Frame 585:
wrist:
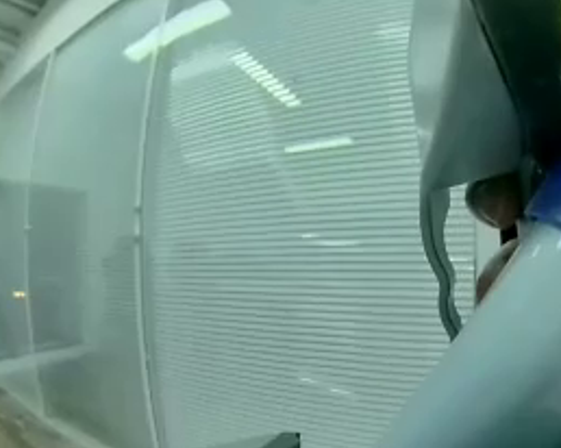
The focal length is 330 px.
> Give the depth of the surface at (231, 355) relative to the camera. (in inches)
Approximately 43.3 inches
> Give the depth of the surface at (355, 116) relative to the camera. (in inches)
Approximately 37.5 inches
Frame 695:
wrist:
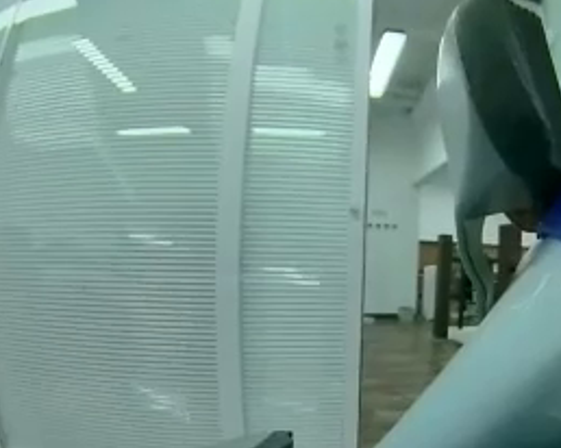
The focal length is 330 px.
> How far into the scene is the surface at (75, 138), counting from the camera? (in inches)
Approximately 54.8 inches
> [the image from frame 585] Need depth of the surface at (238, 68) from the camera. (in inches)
Approximately 47.9 inches
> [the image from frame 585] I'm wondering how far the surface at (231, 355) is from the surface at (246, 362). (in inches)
Approximately 2.6 inches
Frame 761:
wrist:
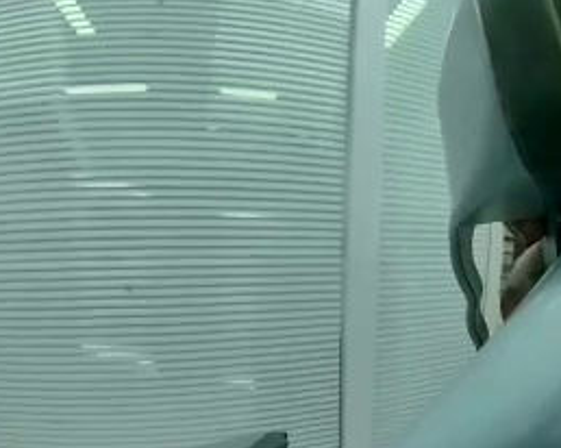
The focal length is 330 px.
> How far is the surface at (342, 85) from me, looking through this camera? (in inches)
Approximately 35.0 inches
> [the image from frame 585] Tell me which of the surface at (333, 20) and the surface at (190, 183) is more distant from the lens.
The surface at (190, 183)
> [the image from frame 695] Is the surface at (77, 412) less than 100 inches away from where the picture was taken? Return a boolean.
True
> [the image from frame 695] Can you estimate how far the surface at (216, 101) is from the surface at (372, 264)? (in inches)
Approximately 166.5 inches
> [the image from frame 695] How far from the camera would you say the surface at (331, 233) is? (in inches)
Approximately 50.1 inches
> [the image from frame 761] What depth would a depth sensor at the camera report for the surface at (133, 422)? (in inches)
Approximately 31.6 inches
